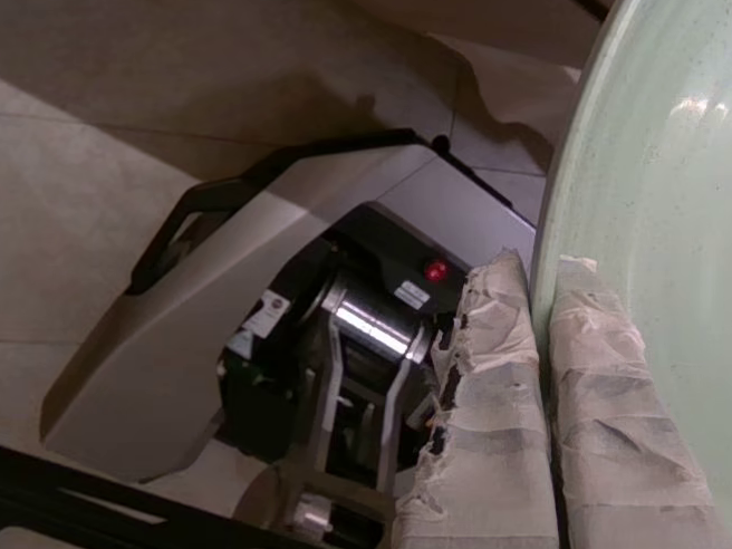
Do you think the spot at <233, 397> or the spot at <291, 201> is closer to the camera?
The spot at <291, 201>
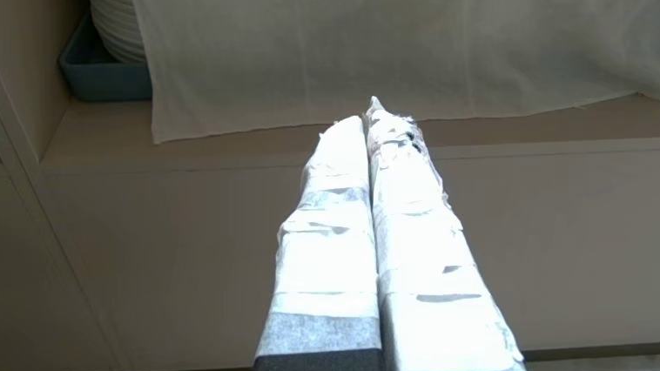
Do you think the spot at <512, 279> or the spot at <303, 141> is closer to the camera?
The spot at <303, 141>
